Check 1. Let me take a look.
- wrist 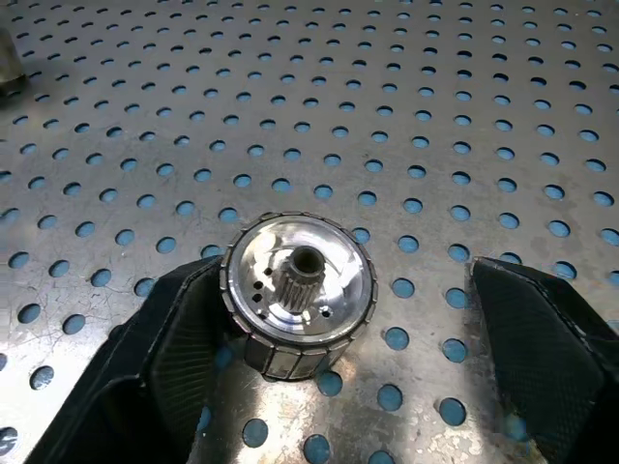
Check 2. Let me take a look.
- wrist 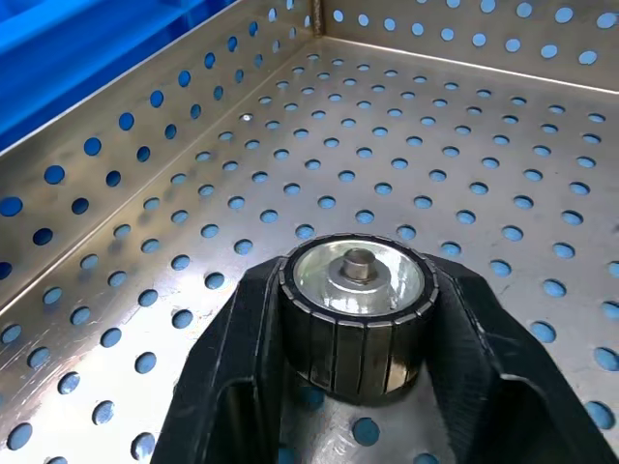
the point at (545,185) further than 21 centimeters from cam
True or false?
False.
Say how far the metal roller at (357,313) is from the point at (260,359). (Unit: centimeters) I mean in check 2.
2.4 centimeters.
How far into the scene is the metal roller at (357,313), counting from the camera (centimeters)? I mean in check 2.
7.7 centimeters.
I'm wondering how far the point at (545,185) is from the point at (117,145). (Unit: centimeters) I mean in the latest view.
16.9 centimeters.
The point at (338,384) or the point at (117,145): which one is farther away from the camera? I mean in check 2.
The point at (117,145).
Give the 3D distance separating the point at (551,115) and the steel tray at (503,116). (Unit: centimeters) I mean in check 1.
2.0 centimeters.
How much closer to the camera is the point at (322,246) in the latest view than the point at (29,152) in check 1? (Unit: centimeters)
5.3 centimeters.
